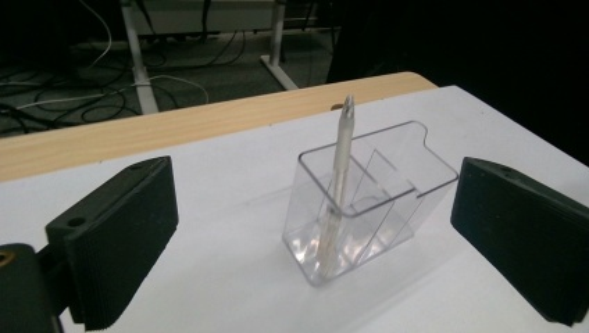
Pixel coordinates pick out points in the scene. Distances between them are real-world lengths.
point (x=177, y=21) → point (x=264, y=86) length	0.54 m.
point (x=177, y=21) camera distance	1.49 m.
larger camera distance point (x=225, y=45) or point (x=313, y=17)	Point (x=313, y=17).
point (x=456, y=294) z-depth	0.27 m.
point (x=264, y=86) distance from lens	1.70 m.
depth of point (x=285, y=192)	0.32 m.
